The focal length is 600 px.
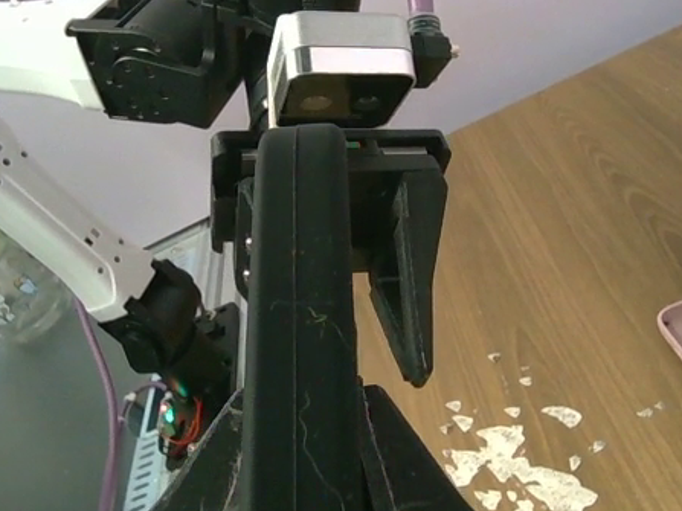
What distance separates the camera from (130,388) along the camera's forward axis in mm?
695

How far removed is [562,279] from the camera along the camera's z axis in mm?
526

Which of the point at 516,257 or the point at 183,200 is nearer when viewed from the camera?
the point at 516,257

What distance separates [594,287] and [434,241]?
32.3 centimetres

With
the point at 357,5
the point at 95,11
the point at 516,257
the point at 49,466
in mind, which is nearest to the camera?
the point at 357,5

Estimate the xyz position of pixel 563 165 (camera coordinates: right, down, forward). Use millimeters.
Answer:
(229, -94, 624)

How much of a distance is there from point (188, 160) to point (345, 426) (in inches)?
31.56

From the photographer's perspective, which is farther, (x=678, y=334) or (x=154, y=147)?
(x=154, y=147)

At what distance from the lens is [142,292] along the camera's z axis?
0.528 meters

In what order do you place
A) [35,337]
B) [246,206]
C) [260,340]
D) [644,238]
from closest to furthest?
[260,340] → [246,206] → [644,238] → [35,337]

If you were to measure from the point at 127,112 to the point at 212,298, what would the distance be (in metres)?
0.435

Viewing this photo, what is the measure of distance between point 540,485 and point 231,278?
0.452 metres

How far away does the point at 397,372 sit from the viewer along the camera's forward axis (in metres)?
0.536

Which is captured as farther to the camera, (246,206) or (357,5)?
(357,5)

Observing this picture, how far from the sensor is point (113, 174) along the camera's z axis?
2.721ft

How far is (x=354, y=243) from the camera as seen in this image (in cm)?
27.0

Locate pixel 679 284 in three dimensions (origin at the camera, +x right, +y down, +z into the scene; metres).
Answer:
(0.259, 0.022, 0.473)

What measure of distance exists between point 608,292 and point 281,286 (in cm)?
47.9

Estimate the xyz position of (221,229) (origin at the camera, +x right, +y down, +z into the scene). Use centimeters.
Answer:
(-5.4, -1.2, 26.6)

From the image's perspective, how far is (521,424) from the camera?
0.453 metres

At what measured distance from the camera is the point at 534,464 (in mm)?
428

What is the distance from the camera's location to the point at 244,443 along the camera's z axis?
0.067m

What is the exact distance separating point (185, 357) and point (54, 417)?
0.859 feet
